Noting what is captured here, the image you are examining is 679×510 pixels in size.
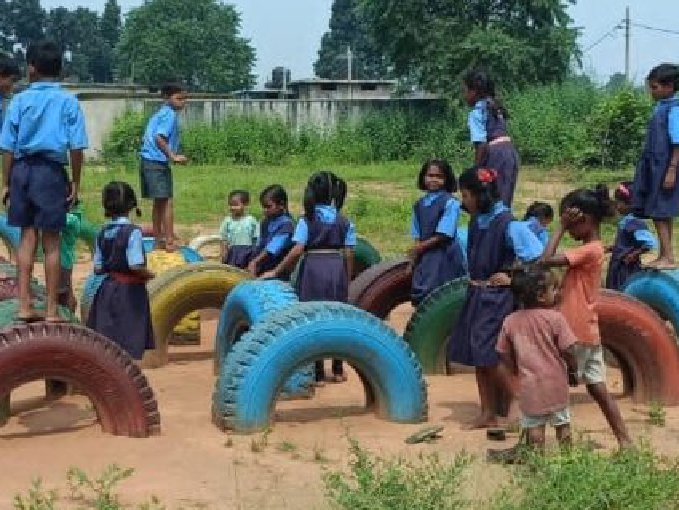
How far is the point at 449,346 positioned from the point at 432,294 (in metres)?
0.56

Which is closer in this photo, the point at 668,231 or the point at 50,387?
the point at 50,387

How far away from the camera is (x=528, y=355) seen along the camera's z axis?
246 inches

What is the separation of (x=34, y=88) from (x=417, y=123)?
2851 centimetres

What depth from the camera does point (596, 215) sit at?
22.7 feet

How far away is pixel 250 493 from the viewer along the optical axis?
5991mm

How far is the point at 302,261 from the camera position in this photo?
888 centimetres

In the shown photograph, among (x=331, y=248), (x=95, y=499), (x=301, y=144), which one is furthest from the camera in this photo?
(x=301, y=144)

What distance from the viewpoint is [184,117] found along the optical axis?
1334 inches

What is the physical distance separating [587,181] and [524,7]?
839 cm

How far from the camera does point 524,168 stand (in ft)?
104

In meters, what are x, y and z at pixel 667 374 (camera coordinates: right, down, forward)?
(1.91, 0.70, 7.82)

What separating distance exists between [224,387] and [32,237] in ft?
4.57

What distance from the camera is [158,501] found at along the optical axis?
5790 mm

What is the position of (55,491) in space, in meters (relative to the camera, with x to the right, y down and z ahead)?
(-1.29, 1.07, 5.86)

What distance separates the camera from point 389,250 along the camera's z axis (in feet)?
51.6

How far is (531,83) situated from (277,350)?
28955 mm

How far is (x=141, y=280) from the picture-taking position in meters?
8.12

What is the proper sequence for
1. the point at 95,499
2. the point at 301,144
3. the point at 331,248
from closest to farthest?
the point at 95,499, the point at 331,248, the point at 301,144

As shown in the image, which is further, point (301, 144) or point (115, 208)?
point (301, 144)

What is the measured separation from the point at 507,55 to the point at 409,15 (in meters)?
2.87

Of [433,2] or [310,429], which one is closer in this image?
[310,429]

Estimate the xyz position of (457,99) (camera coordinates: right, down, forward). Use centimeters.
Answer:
(304, -402, 3443)
